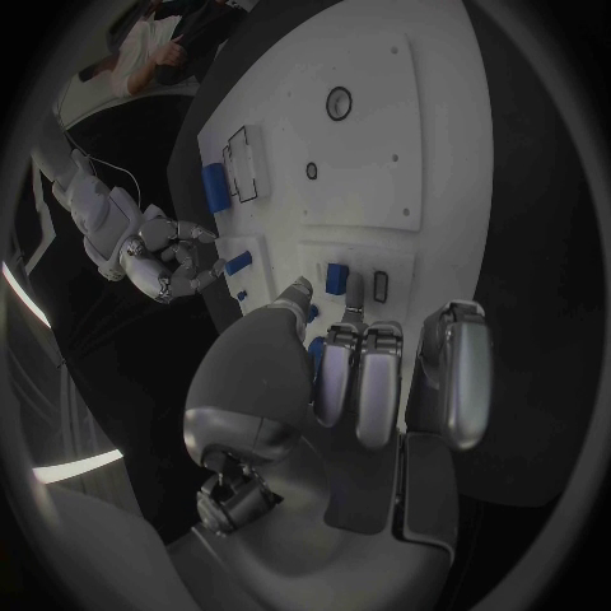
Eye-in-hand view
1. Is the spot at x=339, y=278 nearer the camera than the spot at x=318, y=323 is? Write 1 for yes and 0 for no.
1
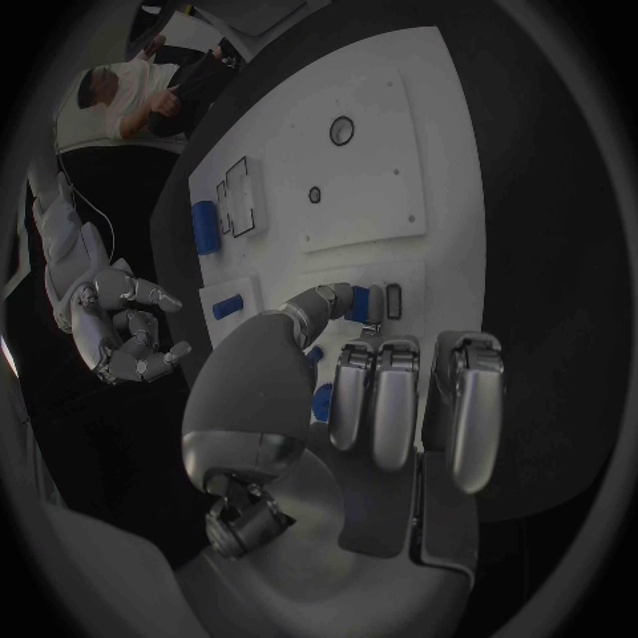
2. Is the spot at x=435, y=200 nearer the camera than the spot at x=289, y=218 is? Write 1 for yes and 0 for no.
1
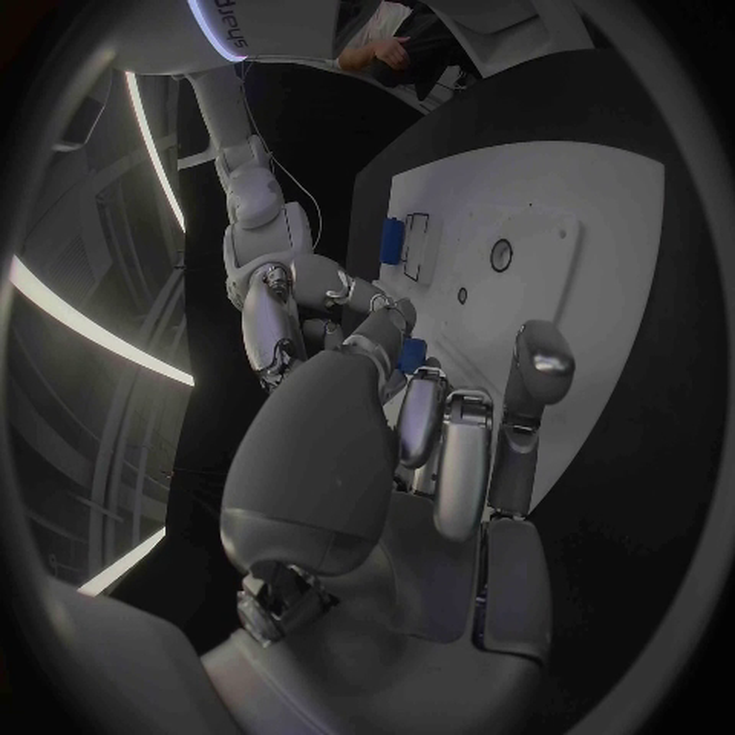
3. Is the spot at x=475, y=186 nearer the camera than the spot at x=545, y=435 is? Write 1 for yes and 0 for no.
0
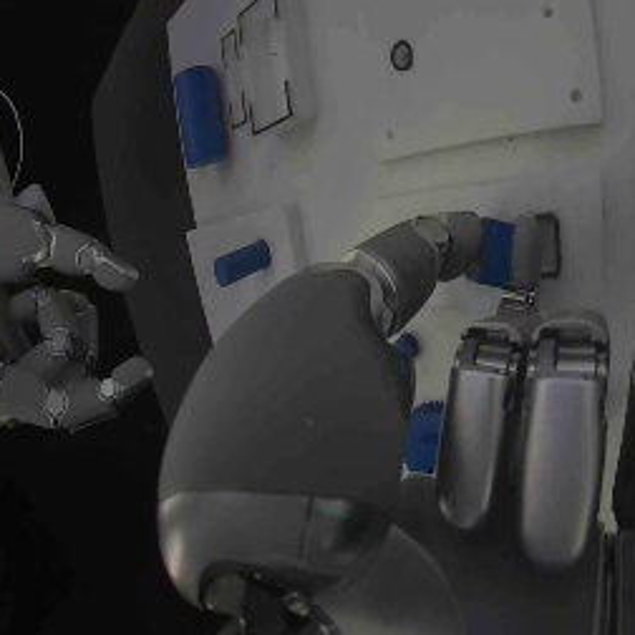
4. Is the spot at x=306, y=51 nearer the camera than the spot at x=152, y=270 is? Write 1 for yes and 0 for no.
1
